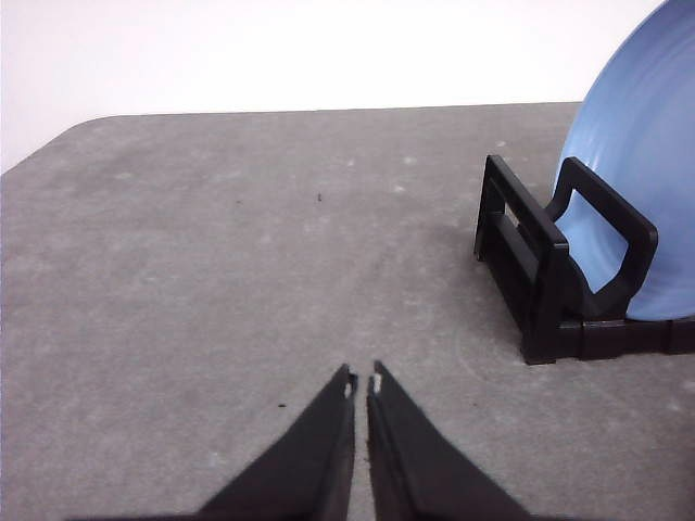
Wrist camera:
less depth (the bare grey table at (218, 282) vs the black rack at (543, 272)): The black rack
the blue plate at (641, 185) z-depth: 0.328 m
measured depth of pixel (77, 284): 0.362 m
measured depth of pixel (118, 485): 0.226 m
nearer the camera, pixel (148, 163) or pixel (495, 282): Pixel (495, 282)
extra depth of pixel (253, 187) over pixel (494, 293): 0.156 m
